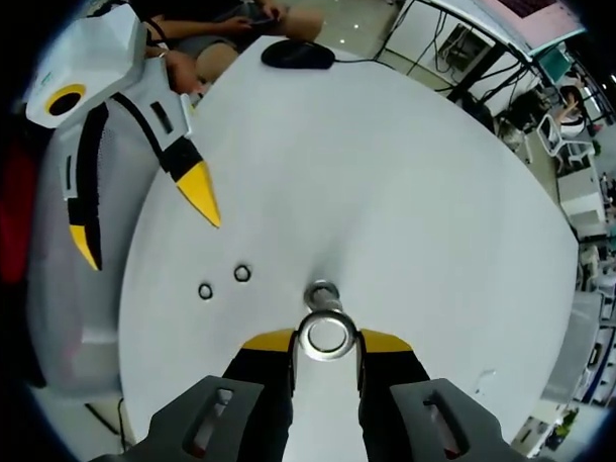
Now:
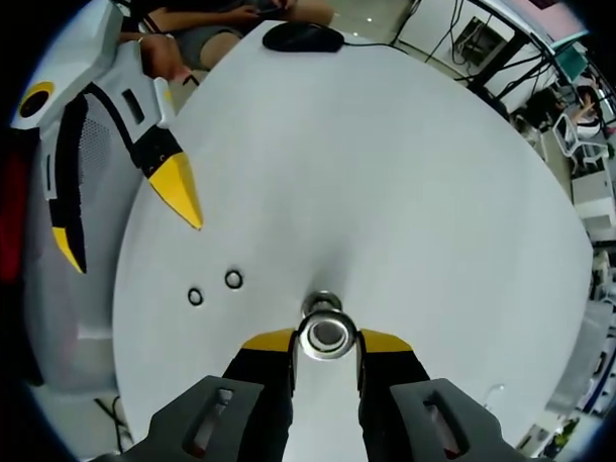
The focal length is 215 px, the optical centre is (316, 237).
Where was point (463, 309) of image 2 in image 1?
[448, 298]
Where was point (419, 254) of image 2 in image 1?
[405, 248]
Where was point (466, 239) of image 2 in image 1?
[447, 234]
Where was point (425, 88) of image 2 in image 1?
[409, 101]
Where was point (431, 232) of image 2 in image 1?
[415, 228]
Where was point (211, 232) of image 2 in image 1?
[220, 232]
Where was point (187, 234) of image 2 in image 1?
[196, 234]
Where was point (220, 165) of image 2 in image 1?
[227, 172]
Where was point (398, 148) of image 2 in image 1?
[384, 156]
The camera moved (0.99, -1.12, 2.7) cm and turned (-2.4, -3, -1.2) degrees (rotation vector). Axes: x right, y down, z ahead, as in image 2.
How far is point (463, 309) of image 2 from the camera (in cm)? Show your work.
Same point in image 1: (448, 298)
Lens distortion: too large to triangulate
Depth by eye ≈ 19.3 cm
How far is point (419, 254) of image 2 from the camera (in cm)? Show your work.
Same point in image 1: (405, 248)
Lens distortion: too large to triangulate
Depth by eye ≈ 19.4 cm
